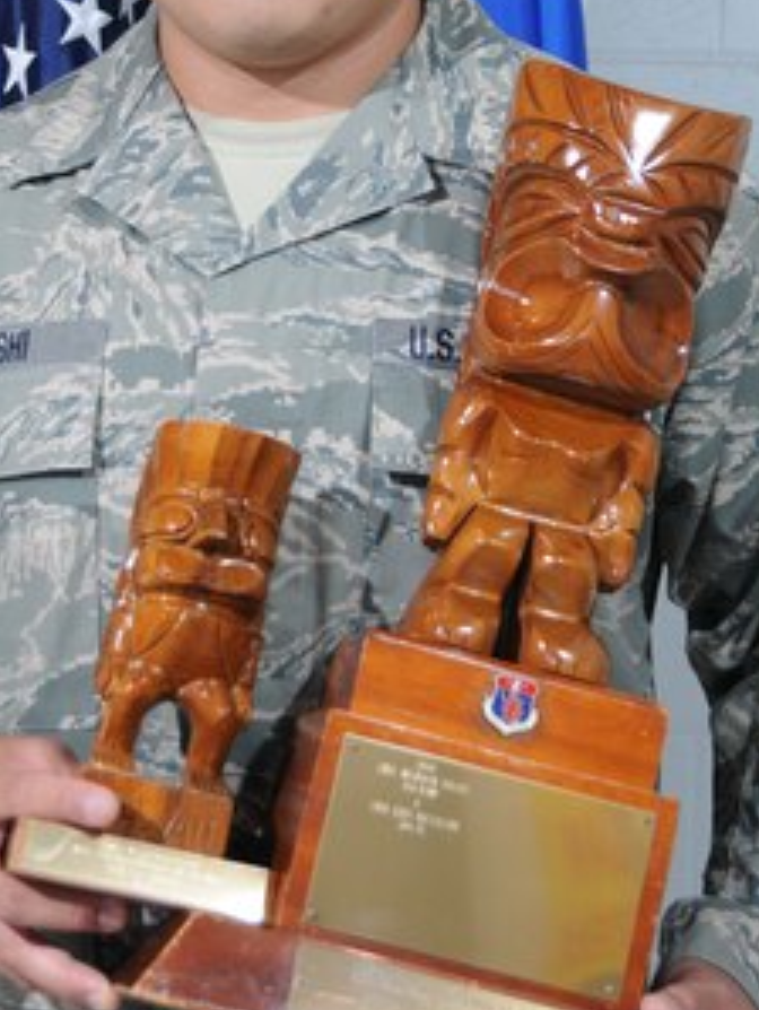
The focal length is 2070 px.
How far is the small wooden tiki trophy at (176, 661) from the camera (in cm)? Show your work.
Edge pixels: (219, 422), (133, 902)
True size ≈ 22.5 cm
Size in pixels = √((219 - 133)² + (902 - 422)²) = 488 px
Distance = focal length · true size / size in pixels = 2070 · 22.5 / 488 = 95.4 cm
